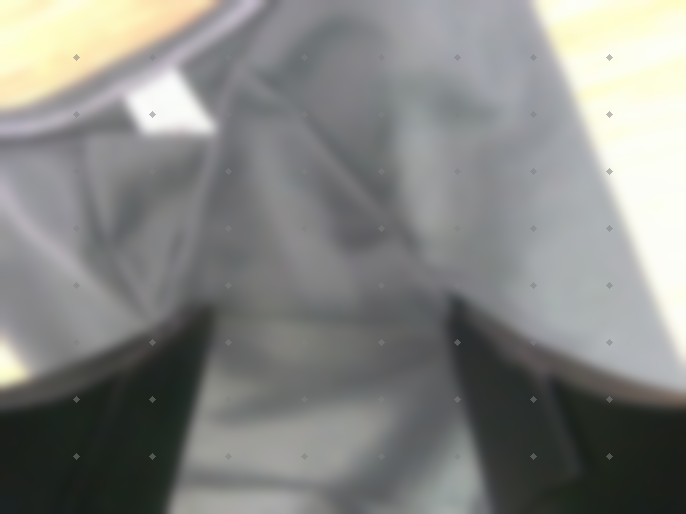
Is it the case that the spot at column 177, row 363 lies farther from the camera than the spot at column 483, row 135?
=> no
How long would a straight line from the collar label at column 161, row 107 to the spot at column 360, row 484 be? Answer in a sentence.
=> I'd say 6.1 in.
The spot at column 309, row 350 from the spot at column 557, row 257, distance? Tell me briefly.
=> About 3.7 in.
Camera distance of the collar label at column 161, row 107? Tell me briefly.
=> Around 5.5 in.
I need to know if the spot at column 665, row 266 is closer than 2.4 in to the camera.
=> no
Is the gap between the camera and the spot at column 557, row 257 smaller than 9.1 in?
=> yes
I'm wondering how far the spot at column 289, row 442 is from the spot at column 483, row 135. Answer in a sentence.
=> The distance is about 5.1 in.
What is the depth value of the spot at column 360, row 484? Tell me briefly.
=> 6.3 in.
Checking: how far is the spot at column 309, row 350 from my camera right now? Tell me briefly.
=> Estimated at 5.9 in.
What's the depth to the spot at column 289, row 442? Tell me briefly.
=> Roughly 6.2 in.
